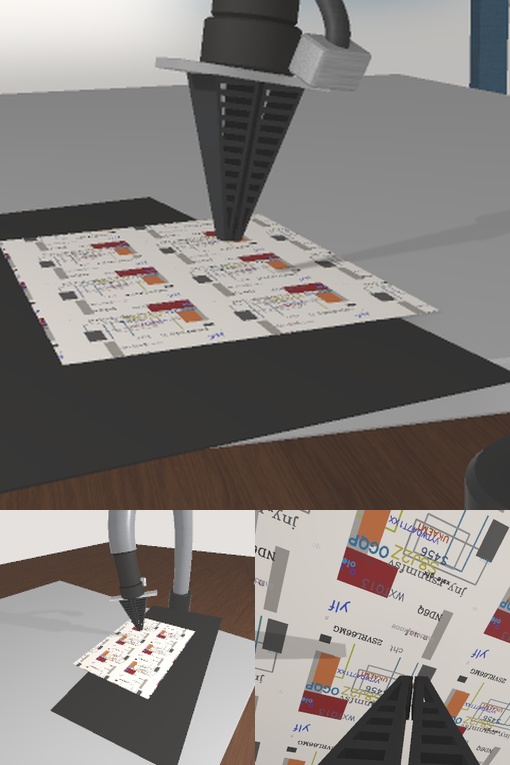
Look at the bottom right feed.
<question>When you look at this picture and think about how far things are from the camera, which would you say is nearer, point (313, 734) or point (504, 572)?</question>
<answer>point (504, 572)</answer>
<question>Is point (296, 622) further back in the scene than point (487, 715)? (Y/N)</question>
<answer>N</answer>
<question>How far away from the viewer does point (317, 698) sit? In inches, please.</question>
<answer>6.0</answer>
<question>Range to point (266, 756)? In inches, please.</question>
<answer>6.8</answer>
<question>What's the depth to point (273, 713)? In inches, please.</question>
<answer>6.2</answer>
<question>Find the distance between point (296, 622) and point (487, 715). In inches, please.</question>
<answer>5.3</answer>
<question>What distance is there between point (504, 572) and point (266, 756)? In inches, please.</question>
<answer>7.3</answer>
